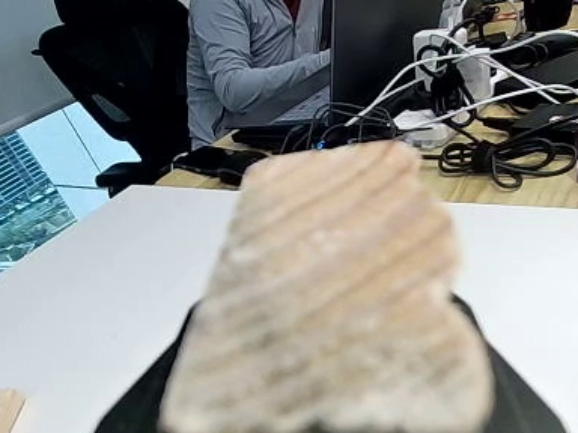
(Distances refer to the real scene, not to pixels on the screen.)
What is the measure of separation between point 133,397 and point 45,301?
0.50 m

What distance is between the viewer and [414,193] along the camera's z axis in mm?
67

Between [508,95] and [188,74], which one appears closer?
[508,95]

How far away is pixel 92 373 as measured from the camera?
38.9cm

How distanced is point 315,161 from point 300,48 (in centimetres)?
107.5

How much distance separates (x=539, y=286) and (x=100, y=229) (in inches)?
20.45

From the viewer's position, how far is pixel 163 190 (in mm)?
659

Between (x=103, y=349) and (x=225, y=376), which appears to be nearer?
(x=225, y=376)

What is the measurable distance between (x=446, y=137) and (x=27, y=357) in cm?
49.5

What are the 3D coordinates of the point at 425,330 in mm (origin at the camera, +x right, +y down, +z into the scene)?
(17, 14, 55)

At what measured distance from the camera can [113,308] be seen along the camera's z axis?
456 millimetres

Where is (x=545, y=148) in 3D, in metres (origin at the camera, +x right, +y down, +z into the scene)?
(0.266, -0.071, 0.457)

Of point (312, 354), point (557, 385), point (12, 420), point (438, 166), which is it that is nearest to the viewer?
point (312, 354)

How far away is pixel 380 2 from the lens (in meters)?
0.67

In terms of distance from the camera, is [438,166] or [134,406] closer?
[134,406]

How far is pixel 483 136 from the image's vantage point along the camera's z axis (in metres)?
0.53

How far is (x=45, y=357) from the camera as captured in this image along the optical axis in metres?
0.43

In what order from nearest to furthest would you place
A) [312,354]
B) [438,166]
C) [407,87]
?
[312,354] < [438,166] < [407,87]

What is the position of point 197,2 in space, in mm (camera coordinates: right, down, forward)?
(-189, -451, 1030)

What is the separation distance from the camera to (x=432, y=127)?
56.2 centimetres

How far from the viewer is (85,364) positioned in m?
0.40

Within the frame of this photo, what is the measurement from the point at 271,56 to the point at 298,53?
67mm

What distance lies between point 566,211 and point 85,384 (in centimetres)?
42.0
